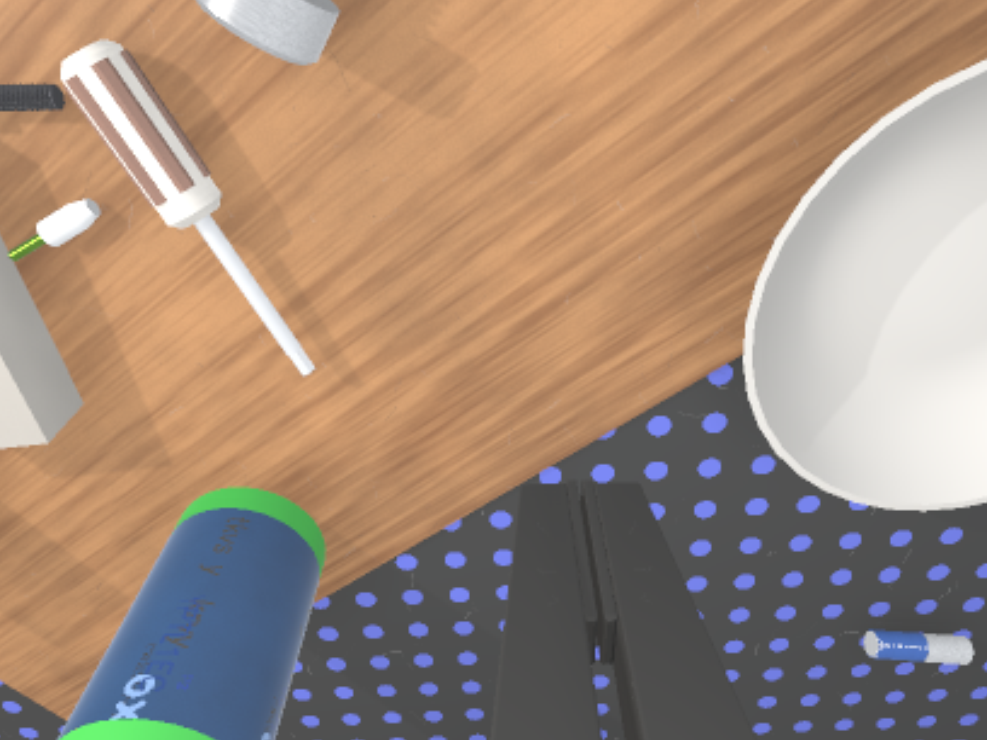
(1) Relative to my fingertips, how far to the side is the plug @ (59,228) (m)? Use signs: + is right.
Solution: -0.162
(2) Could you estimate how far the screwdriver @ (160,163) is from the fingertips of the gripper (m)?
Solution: 0.204
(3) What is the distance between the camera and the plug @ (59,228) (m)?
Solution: 0.261
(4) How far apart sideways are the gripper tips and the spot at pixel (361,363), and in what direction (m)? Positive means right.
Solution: -0.065
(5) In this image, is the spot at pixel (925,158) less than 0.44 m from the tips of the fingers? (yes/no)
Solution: Yes.
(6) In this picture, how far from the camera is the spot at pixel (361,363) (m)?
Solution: 0.301
